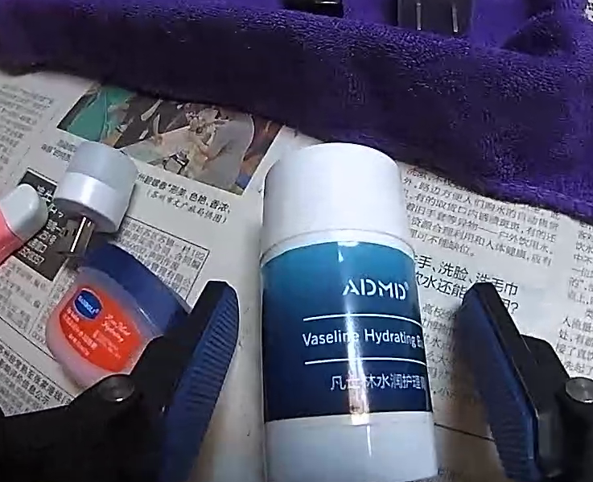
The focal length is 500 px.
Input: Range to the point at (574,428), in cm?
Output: 7 cm
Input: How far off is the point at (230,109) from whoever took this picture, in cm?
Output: 17 cm
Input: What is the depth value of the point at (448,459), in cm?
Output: 11 cm
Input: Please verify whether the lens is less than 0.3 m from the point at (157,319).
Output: yes
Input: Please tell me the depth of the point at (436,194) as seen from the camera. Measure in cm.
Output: 14 cm
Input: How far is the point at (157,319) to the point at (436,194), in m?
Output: 0.09 m
